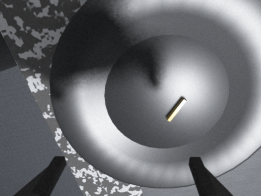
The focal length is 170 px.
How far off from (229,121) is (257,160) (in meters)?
0.094

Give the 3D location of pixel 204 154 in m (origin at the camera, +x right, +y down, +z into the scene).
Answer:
(0.101, 0.076, 0.226)

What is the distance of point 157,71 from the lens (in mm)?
190

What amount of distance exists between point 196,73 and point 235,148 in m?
0.112

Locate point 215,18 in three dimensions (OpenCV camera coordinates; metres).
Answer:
(0.081, -0.076, 0.158)

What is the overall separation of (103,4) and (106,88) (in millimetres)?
88

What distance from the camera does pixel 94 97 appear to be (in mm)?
204

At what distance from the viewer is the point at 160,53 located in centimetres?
18.2

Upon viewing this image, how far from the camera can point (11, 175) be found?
5.219ft

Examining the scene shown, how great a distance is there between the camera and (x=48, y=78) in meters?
0.206

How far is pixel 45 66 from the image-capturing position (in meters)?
0.200

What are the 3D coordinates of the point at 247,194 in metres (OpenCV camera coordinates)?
(0.192, 0.159, 0.270)

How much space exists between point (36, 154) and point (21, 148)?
0.407 feet

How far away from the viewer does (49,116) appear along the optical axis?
228 mm

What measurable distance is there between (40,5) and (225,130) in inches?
10.02

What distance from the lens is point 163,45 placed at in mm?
178

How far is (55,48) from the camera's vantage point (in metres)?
0.191
